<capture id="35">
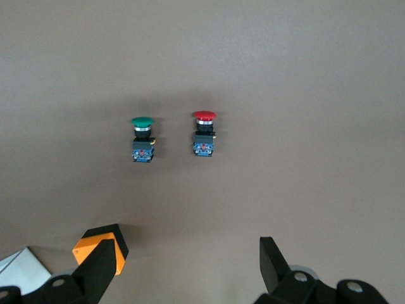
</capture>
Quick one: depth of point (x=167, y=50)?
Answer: About 41.8 centimeters.
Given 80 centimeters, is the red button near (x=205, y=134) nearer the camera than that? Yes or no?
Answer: Yes.
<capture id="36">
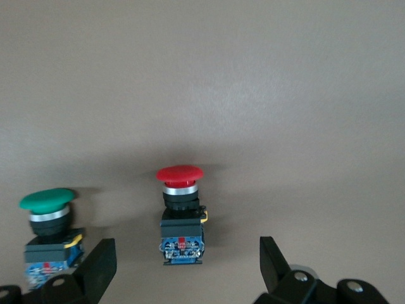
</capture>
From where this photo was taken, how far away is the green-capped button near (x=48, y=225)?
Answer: About 20.0 centimeters.
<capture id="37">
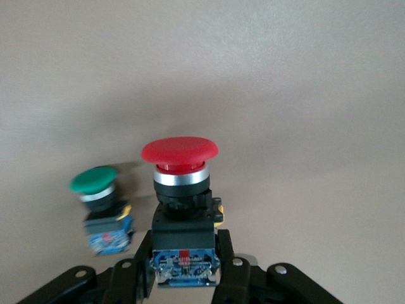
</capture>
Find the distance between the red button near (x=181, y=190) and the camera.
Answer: About 12.5 centimeters.
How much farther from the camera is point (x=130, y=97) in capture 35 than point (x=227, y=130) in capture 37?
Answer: 21.9 centimeters.
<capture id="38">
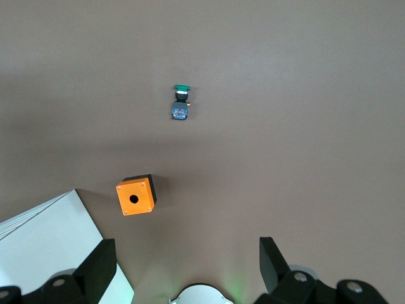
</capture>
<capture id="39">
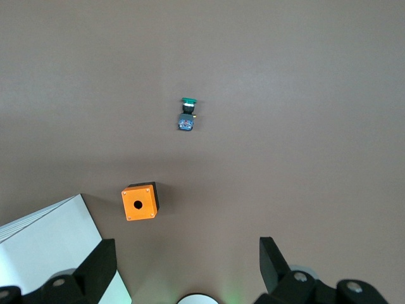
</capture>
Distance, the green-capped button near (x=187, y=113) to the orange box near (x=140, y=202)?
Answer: About 25.2 centimeters.
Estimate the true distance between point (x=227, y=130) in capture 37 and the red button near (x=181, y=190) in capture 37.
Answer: About 11.1 centimeters.
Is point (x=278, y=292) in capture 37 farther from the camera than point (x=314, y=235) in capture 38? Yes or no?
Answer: No.
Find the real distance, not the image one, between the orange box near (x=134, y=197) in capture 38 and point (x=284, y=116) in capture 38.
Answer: About 41.2 centimeters.
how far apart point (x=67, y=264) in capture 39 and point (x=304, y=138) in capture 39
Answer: About 62.6 centimeters.
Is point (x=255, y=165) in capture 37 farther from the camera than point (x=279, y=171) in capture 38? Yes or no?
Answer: No.
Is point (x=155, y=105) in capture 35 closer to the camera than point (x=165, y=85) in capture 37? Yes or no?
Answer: No.
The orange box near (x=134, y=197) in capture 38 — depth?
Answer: About 59.4 centimeters.
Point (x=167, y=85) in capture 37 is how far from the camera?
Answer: About 21.0 centimeters.
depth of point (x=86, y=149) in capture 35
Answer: About 47.1 centimeters.
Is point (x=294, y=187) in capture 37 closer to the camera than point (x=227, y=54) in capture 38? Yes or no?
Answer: Yes.
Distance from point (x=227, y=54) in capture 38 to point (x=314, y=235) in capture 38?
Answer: About 52.6 centimeters.
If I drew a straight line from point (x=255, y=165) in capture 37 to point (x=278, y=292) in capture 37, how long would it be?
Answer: About 14.3 centimeters.
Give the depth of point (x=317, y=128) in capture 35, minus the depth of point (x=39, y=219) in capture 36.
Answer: 26.6 centimeters.
